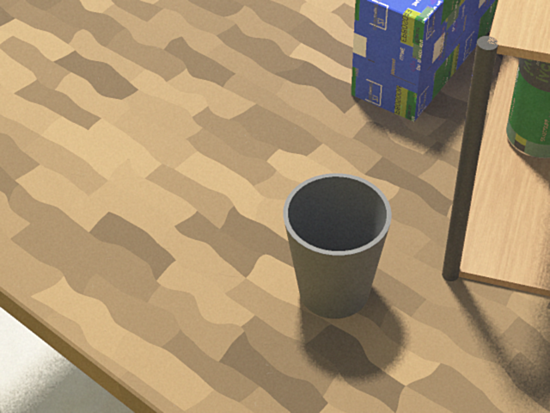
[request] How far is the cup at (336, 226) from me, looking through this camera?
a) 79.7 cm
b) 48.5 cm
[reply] a)
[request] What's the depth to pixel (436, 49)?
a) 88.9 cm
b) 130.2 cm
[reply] a)
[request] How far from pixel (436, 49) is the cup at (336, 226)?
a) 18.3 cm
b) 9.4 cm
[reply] a)
